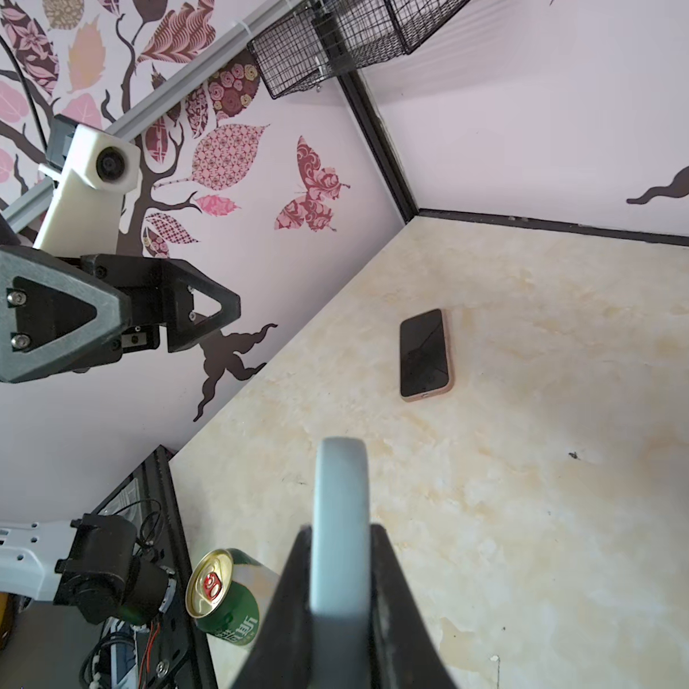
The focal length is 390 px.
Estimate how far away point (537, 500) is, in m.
0.368
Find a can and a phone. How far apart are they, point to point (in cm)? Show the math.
Can: at (232, 584), depth ≈ 34.6 cm
Phone: at (424, 340), depth ≈ 57.7 cm
Offset across the image ≈ 29.7 cm
Depth offset = 57.7 - 34.6 = 23.1 cm
Distance = sqrt(offset across the image^2 + depth offset^2) = sqrt(29.7^2 + 23.1^2) = 37.6 cm
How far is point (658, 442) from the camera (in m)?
0.347
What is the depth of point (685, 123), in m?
0.430
